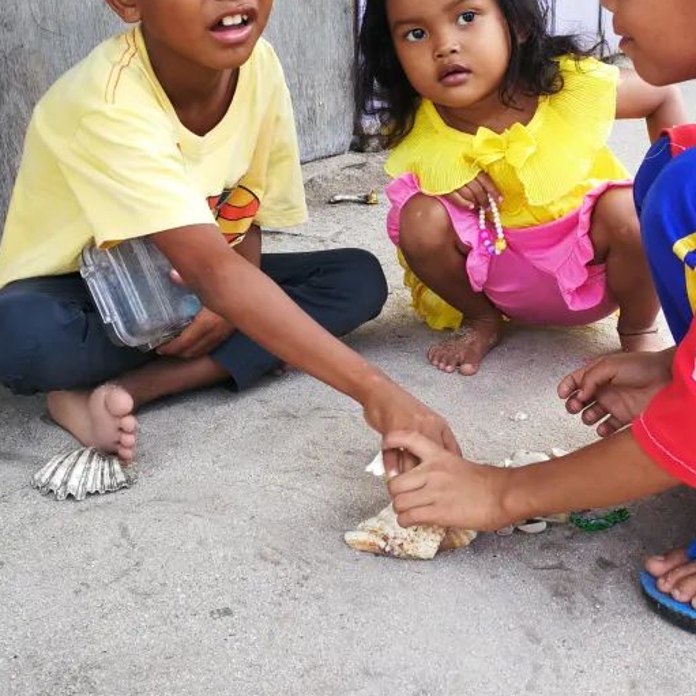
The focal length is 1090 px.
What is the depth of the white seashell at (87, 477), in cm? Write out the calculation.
Edge pixels: (33, 485), (122, 463)
Actual size ≈ 14.3 cm
Size in the image = √((122 − 33)² + (485 − 463)²) = 92 px
Depth = focal length × actual size ÷ size in the image = 1090 × 14.3 ÷ 92 = 169.4 cm
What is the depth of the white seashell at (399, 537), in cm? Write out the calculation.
Edge pixels: (356, 525), (469, 544)
Actual size ≈ 16.1 cm
Size in the image = √((469 − 356)² + (544 − 525)²) = 115 px
Depth = focal length × actual size ÷ size in the image = 1090 × 16.1 ÷ 115 = 152.6 cm
